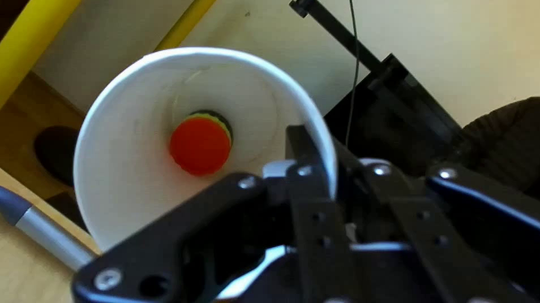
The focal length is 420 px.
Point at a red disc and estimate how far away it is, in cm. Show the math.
Pixel: (201, 138)
Edges: (186, 170), (213, 120)
Size in the image = sqrt((213 - 186)^2 + (170 - 120)^2) = 57 px
True size ≈ 3.2 cm
Distance from the camera = focal length * true size / size in the image = 420 * 3.2 / 57 = 23.6 cm
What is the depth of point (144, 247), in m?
0.094
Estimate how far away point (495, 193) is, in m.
0.113
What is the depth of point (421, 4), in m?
1.967
